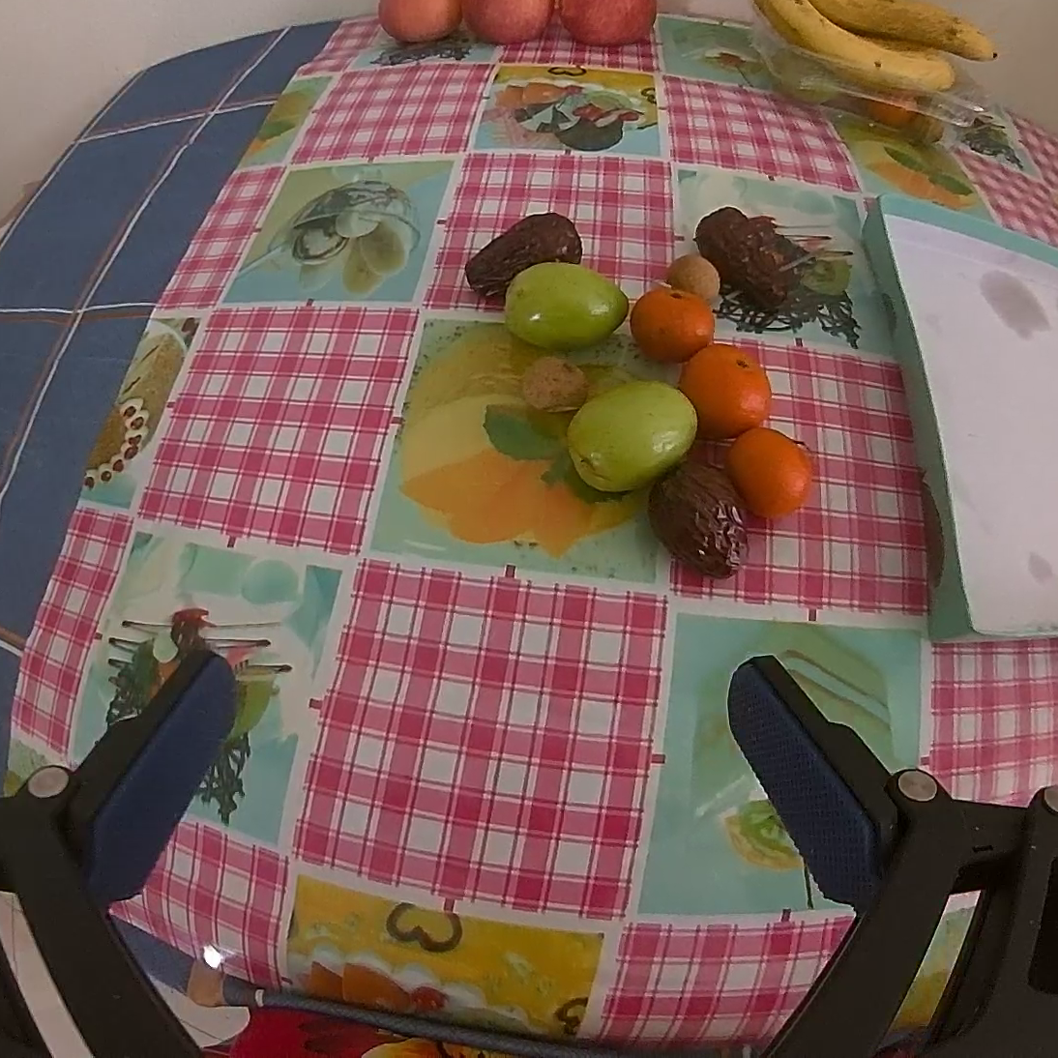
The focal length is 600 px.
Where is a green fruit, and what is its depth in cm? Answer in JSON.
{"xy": [631, 431], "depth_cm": 21.1}
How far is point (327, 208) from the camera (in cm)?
32.6
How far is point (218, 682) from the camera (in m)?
0.093
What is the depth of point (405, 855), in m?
0.185
